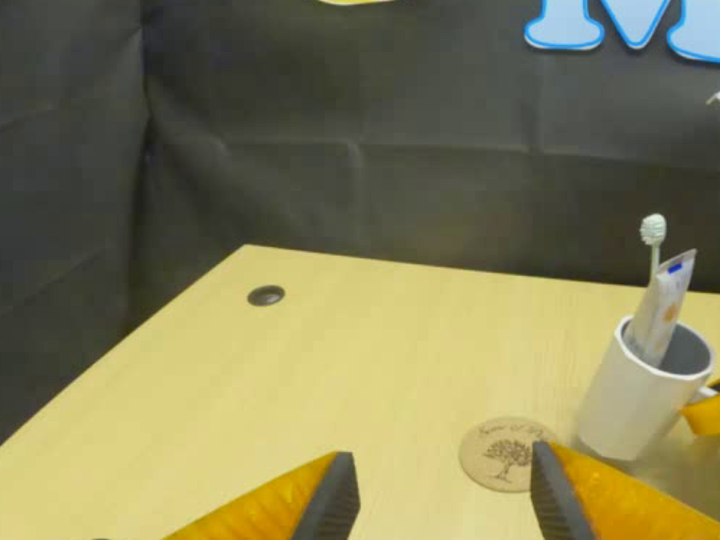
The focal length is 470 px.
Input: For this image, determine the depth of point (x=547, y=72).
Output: 696 mm
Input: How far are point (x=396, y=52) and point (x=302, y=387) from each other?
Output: 694 mm
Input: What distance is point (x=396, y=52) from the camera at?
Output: 785 mm
